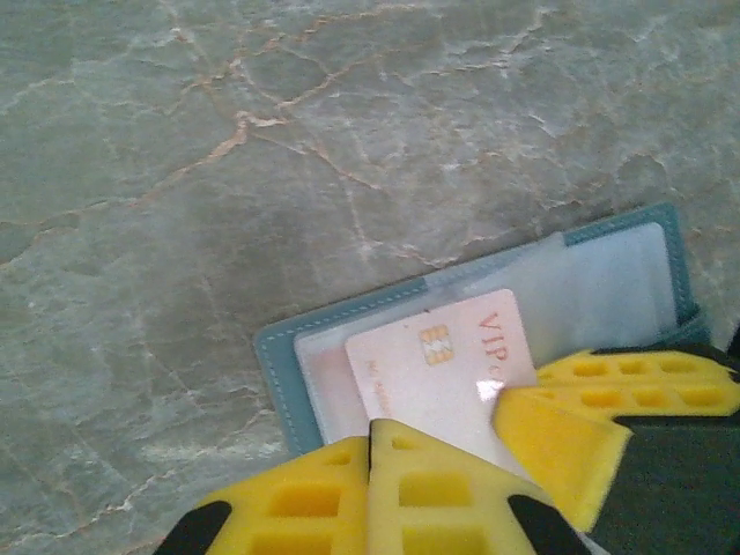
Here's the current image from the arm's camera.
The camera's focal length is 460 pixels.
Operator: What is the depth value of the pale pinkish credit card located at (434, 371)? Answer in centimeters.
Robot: 14.4 centimeters.
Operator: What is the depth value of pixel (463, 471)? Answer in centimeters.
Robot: 7.1 centimeters.
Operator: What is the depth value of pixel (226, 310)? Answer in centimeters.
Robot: 14.0 centimeters.
